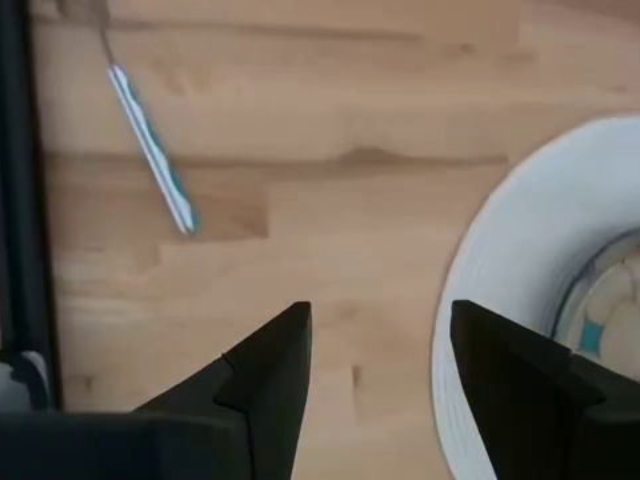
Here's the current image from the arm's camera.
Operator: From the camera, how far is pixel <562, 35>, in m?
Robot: Looks like 0.315 m.
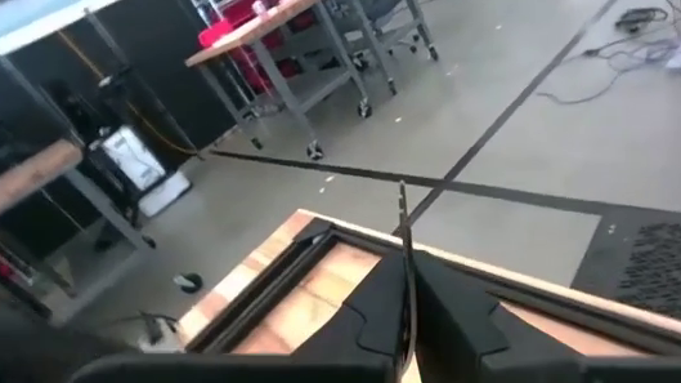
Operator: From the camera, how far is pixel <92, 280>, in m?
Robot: Looks like 3.052 m.
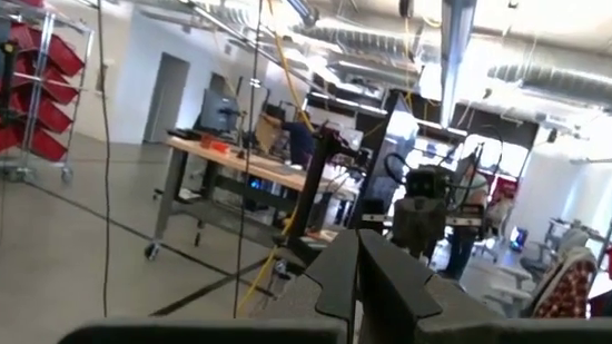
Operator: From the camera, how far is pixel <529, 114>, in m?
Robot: Looks like 4.859 m.
